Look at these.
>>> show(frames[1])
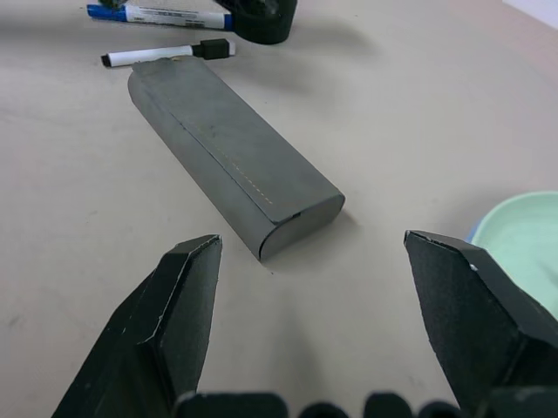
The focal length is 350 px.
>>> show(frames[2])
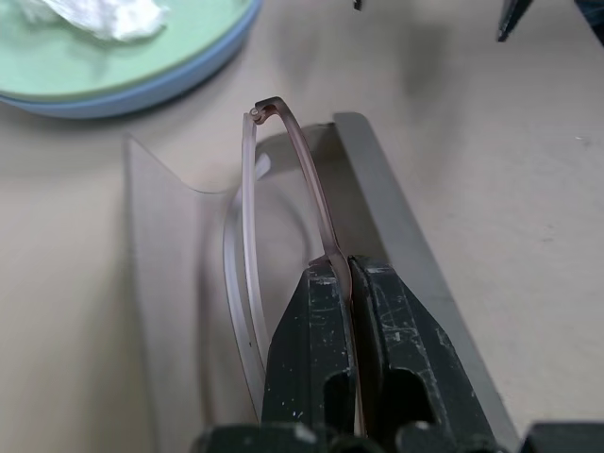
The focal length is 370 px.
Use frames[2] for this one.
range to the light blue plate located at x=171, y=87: 18.9 cm.
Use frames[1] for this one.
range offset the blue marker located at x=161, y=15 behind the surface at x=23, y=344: 16.0 cm.
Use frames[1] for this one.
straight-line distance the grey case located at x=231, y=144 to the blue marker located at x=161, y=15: 18.7 cm.
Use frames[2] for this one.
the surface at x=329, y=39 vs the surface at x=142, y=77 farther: The surface at x=329, y=39.
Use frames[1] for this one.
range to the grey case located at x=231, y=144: 17.4 cm.
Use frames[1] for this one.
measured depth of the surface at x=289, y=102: 25.4 cm.
